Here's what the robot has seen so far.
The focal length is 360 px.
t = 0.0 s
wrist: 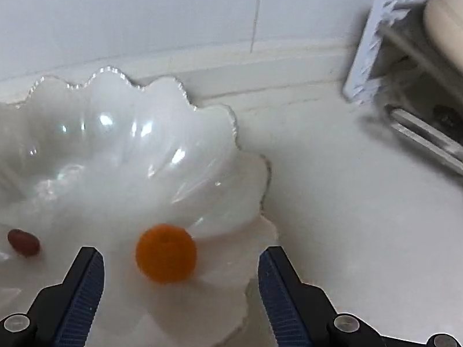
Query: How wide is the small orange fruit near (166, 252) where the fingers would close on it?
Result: 4.5 centimetres
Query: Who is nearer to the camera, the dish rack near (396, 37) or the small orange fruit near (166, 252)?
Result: the small orange fruit
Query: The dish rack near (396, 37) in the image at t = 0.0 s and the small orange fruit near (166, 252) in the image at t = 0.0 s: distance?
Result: 29.6 centimetres
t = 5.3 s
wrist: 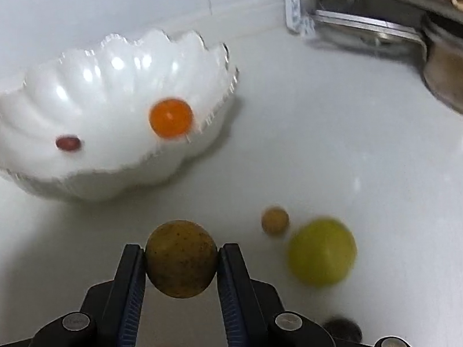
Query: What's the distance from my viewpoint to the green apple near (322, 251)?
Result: 20.7 centimetres
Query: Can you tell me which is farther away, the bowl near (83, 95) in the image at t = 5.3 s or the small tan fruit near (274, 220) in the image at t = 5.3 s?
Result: the bowl
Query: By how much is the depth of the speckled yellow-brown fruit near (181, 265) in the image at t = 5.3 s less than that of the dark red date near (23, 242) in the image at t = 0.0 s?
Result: 15.6 centimetres
